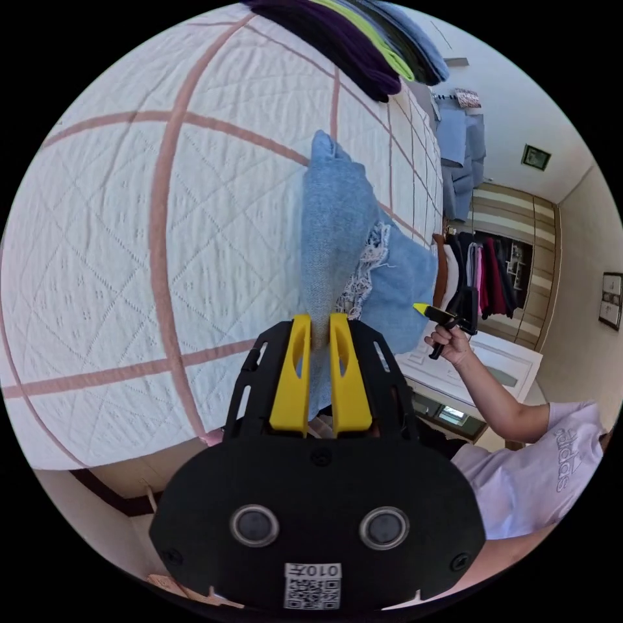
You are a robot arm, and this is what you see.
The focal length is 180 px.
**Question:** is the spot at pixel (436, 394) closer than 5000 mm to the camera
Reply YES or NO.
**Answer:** YES

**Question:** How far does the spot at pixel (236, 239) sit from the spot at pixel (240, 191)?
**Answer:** Just about 48 mm.

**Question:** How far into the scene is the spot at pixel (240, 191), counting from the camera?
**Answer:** Around 140 mm.

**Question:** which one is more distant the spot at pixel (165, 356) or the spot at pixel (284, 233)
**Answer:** The spot at pixel (284, 233) is the more distant one.

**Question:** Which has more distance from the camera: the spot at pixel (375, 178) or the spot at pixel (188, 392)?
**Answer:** The spot at pixel (375, 178) is deeper.

